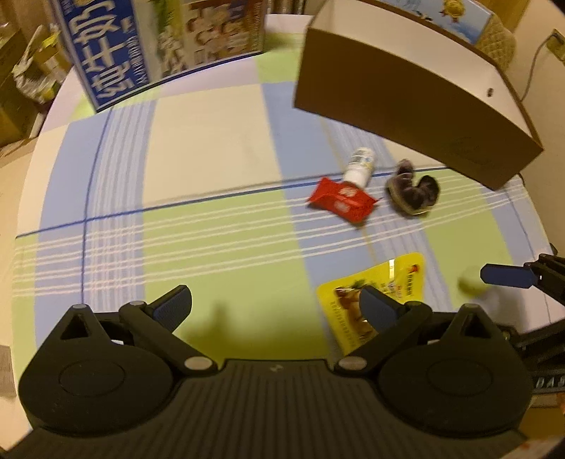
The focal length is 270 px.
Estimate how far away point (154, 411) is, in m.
0.041
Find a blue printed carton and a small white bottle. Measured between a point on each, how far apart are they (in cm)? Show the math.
Blue printed carton: pixel (141, 46), depth ≈ 23.8 cm
Small white bottle: pixel (360, 166), depth ≈ 25.7 cm
Difference across the image ≈ 29.9 cm
Depth difference = 25.7 − 23.8 = 1.9 cm
Distance = √(difference across the image² + depth difference²) = √(29.9² + 1.9²) = 30.0 cm
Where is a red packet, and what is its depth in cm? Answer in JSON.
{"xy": [341, 200], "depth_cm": 23.7}
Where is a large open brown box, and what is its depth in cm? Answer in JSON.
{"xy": [406, 106], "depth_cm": 25.1}
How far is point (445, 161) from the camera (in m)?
0.300
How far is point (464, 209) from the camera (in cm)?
28.2
